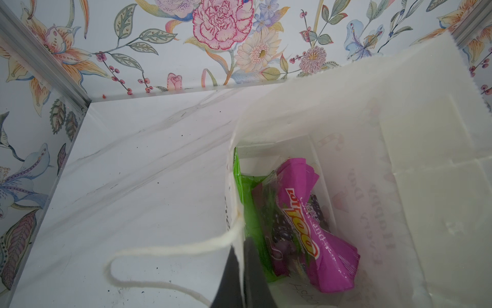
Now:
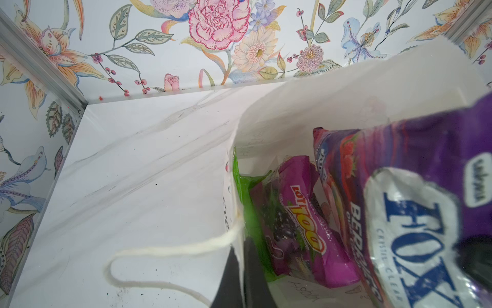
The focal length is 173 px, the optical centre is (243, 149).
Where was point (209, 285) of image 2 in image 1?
[209, 285]
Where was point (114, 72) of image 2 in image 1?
[117, 71]
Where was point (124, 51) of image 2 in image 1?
[128, 50]
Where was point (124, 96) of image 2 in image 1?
[127, 94]
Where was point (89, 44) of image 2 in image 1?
[94, 42]
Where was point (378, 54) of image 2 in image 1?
[381, 56]
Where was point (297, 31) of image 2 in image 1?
[301, 33]
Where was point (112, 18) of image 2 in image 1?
[116, 17]
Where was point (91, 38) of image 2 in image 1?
[96, 37]
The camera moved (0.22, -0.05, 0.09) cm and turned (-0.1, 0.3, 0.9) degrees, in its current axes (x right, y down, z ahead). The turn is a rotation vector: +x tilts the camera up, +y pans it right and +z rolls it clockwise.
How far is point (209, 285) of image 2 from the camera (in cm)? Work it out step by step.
Same point in image 1: (209, 285)
Lens distortion: small, but non-square pixels can throw off triangulation
Depth ≈ 29.1 cm
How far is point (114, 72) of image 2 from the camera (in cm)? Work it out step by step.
Same point in image 1: (117, 71)
Lens distortion: small, but non-square pixels can throw off triangulation
Depth ≈ 48.4 cm
